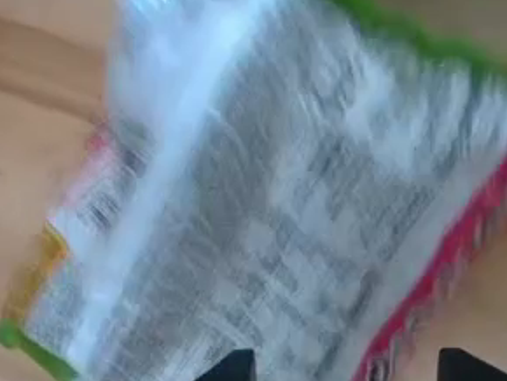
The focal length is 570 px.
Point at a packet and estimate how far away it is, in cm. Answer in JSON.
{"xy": [313, 161], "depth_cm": 12.1}
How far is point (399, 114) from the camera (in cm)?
11.6
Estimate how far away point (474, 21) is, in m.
0.146
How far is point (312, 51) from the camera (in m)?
0.114
